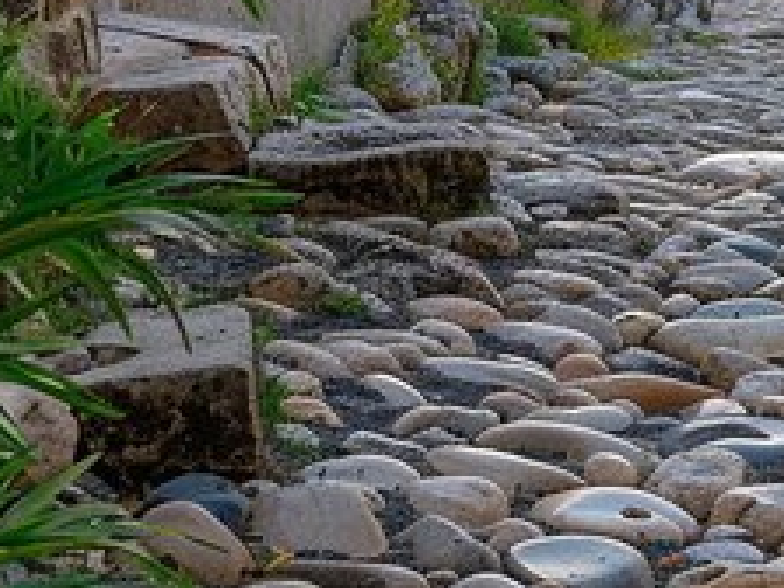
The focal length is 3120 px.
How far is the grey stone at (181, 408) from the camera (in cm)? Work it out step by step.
Edge pixels: (76, 376), (259, 375)
Physical span ≈ 28.2 cm
Apparent span = sqrt((259 - 76)^2 + (376 - 375)^2) = 183 px
Distance = focal length * physical span / apparent span = 3120 * 28.2 / 183 = 480.8 cm
